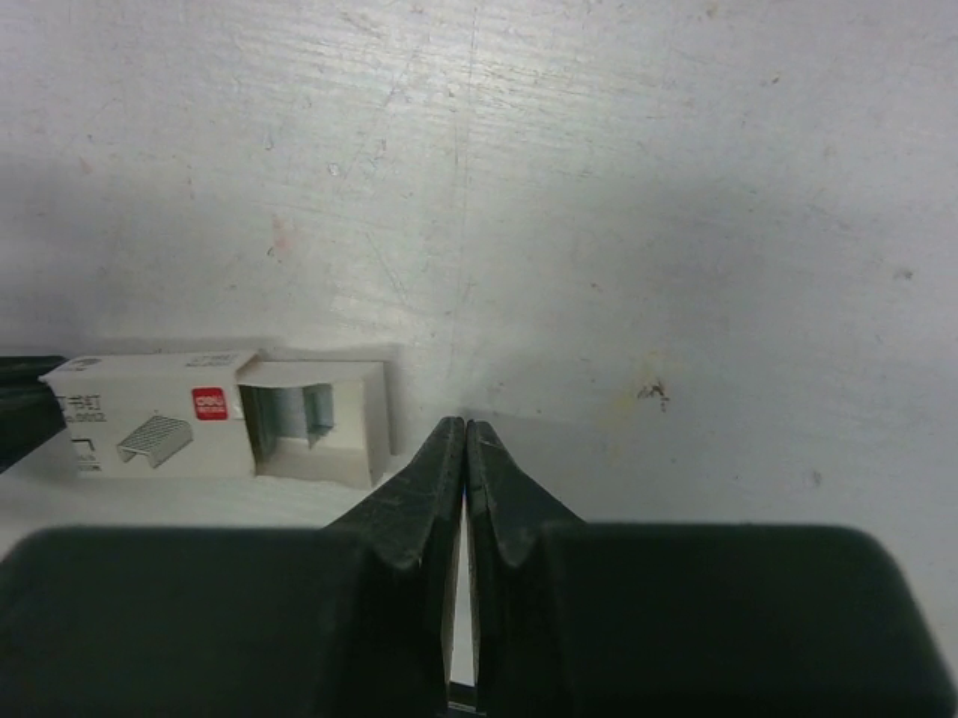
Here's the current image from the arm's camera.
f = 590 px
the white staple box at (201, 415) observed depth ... 14.5cm
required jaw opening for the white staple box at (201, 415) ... 3.2cm
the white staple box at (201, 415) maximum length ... 8.3cm
